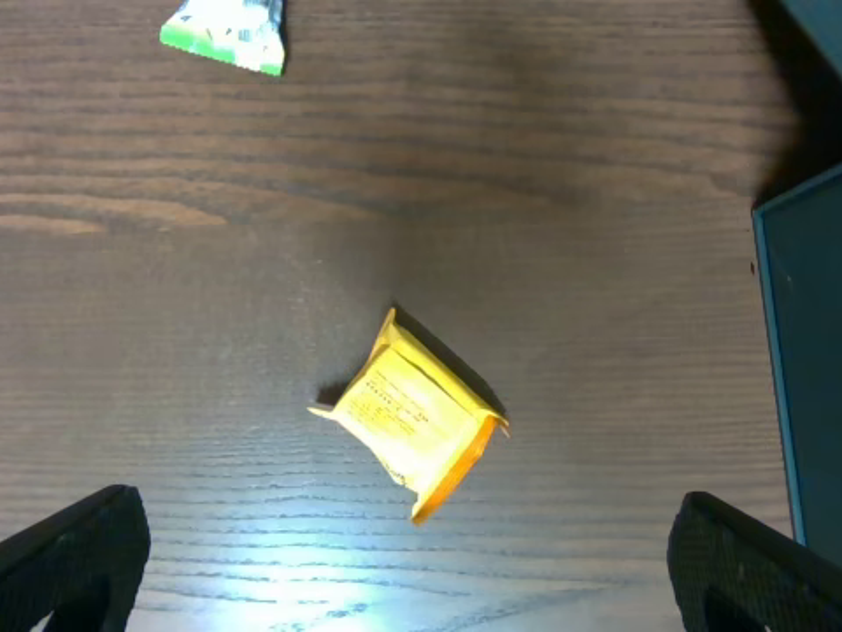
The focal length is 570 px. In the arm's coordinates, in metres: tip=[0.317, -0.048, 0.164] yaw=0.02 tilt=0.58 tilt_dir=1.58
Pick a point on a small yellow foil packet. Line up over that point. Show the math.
Small yellow foil packet: pixel (409, 409)
Spot straight below the gripper: (397, 441)
Gap right in the image ≈ 0.005 m
Gap up in the image ≈ 0.013 m
Image right, in the arm's axes = (cos(yaw), sin(yaw)) = (cos(0.02), sin(0.02)) = (1.000, 0.020)
Image up, in the arm's axes = (-sin(yaw), cos(yaw)) = (-0.020, 1.000)
Move = gap right × image right + gap up × image up = 0.005 × (1.000, 0.020) + 0.013 × (-0.020, 1.000) = (0.005, 0.013) m
Target = tip + move = (0.317, -0.048) + (0.005, 0.013) = (0.322, -0.035) m
Distance to move = √(0.005² + 0.013²) = 0.014 m
Lined up before the move (within 0.02 m)? 0.014 < 0.02, so yes
